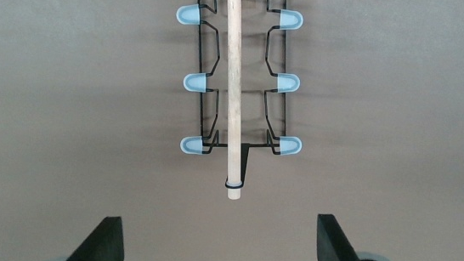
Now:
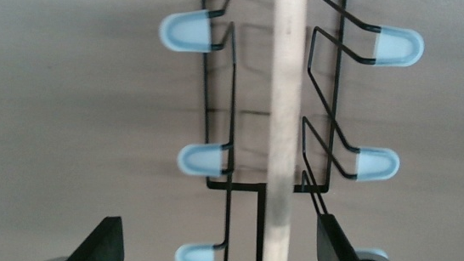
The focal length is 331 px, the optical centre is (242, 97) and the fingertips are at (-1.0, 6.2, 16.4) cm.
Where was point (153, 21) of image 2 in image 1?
[167, 32]
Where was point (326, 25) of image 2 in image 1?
[276, 31]
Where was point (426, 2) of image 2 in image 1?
[336, 16]
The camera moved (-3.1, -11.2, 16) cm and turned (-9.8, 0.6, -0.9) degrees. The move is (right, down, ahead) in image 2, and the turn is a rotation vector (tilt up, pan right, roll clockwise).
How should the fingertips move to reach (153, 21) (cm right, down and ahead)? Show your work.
Same point in image 1: (167, 32)
Lens distortion: small
Corrected for the turn = (167, 32) rotated by (9.8, -0.6, 0.9) degrees = (161, -31)
Shift in y = -31 − 21 = -52 px
Pixels from centre = -31 − 97 = -128 px
Depth = (focal length × move down − pixels from centre × move ahead) / shift = (331 × (-11.2) − (-128) × 16) / (-52) = (-3707.2 − (-2048)) / (-52) = -1659.2 / (-52) = 31.9 cm
Right of the camera = (x − centre x) × depth / focal length = (153 − 242) × 31.9 / 331 = -8.6 cm
Down from the camera = (y − centre y) × depth / focal length = (21 − 97) × 31.9 / 331 = -7.3 cm
Offset = (right, down, depth) − fingertips = (-8.6, -7.3, 31.9) − (-1.0, 6.2, 16.4) = (-7.6, -13.5, 15.5) cm
If I closed now, would that point be between the fingertips? no
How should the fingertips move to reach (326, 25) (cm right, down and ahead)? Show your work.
Same point in image 1: (276, 31)
Lens distortion: small
Corrected for the turn = (276, 31) rotated by (9.8, -0.6, 0.9) degrees = (276, -30)
Shift in y = -30 − 25 = -55 px
Pixels from centre = -30 − 97 = -127 px
Depth = (focal length × move down − pixels from centre × move ahead) / shift = (331 × (-11.2) − (-127) × 16) / (-55) = (-3707.2 − (-2032)) / (-55) = -1675.2 / (-55) = 30.5 cm
Right of the camera = (x − centre x) × depth / focal length = (326 − 242) × 30.5 / 331 = 7.7 cm
Down from the camera = (y − centre y) × depth / focal length = (25 − 97) × 30.5 / 331 = -6.6 cm
Offset = (right, down, depth) − fingertips = (7.7, -6.6, 30.5) − (-1.0, 6.2, 16.4) = (8.7, -12.8, 14.1) cm
If I closed now, would that point be between the fingertips? no
